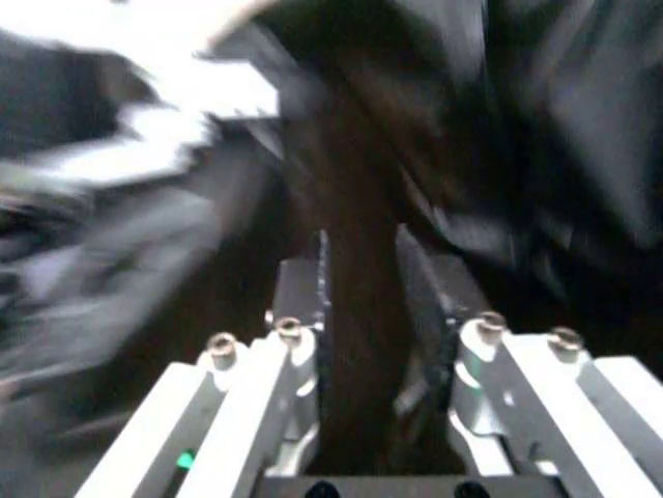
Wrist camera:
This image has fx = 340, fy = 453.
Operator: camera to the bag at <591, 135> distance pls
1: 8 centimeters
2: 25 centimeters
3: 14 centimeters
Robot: 2: 25 centimeters
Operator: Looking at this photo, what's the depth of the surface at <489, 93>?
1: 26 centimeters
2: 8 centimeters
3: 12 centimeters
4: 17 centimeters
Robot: 1: 26 centimeters
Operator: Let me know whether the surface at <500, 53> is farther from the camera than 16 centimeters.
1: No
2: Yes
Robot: 2: Yes
